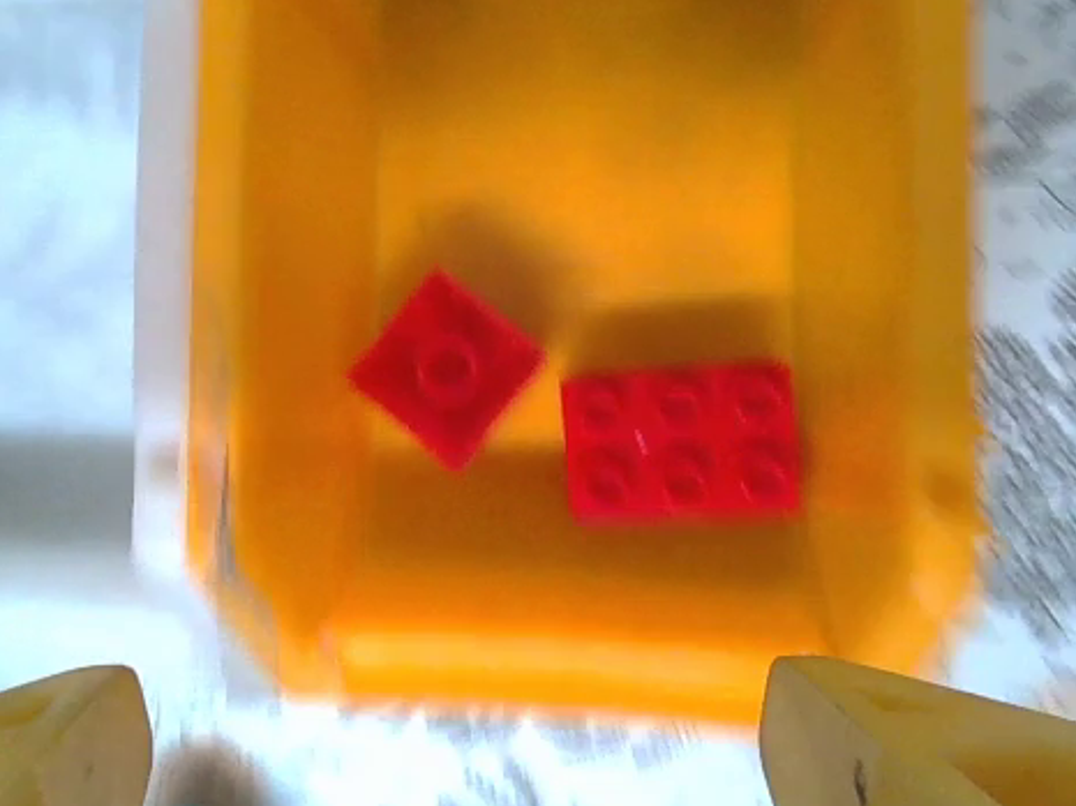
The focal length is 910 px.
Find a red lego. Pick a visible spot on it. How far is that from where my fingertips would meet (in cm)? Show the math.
Where the fingertips would meet: pixel (457, 703), depth ≈ 9.3 cm
Red lego: pixel (446, 366), depth ≈ 19.5 cm
Ahead = object depth - fingertip depth = 19.5 - 9.3 = 10.2 cm
Right of the fingertips ≈ -0.1 cm
Down from the fingertips ≈ -3.4 cm
Distance = √(ahead² + right² + down²) = √(10.2² + (-0.1)² + (-3.4)²) = 10.8 cm
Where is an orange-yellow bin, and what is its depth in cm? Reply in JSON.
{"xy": [619, 65], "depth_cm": 21.2}
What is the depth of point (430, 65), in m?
0.220
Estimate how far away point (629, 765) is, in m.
0.212
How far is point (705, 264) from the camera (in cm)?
20.8
